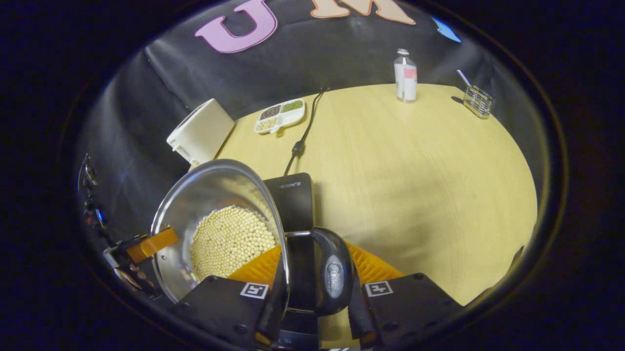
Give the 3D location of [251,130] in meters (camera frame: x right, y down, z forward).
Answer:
(-0.186, -0.168, 0.420)

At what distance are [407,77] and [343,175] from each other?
33.9 cm

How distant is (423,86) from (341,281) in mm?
713

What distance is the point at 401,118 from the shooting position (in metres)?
0.305

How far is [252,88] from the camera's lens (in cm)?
43.5

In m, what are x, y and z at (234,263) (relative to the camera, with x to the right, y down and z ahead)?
(-0.104, 0.124, 0.157)

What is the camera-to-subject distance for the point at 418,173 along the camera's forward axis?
0.221 metres

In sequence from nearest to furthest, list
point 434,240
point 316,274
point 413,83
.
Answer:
point 316,274, point 434,240, point 413,83

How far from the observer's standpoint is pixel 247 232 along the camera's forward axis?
18.3 cm

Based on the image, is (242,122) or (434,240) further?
(242,122)

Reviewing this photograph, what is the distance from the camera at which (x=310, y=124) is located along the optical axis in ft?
1.183

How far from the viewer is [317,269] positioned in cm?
13.3

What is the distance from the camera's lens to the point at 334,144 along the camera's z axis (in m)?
0.306

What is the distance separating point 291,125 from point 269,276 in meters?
0.380

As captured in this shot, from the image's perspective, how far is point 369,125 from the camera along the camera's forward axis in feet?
1.034

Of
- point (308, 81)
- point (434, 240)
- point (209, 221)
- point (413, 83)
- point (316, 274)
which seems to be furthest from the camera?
point (308, 81)

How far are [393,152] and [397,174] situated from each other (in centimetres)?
5.3

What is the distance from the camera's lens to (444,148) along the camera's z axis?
0.230 meters

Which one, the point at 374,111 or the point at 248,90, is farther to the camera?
the point at 248,90

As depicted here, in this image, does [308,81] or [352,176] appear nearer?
[352,176]

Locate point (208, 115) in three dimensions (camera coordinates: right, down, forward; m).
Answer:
(-0.303, -0.214, 0.338)

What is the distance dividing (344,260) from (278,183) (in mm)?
152

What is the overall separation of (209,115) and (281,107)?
0.225m
